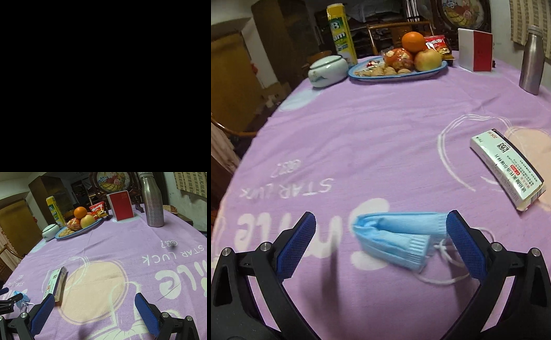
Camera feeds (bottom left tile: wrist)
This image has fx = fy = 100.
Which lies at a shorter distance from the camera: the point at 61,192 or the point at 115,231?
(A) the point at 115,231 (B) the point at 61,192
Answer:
(A) the point at 115,231
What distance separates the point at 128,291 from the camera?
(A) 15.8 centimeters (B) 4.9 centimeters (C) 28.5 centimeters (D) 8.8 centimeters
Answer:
(A) 15.8 centimeters
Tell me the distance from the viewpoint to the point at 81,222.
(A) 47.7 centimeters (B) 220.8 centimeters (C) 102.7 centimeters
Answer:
(A) 47.7 centimeters
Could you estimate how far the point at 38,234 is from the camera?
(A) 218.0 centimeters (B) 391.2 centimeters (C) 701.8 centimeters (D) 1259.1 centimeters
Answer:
(A) 218.0 centimeters
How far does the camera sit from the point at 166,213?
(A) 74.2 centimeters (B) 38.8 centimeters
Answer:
(B) 38.8 centimeters
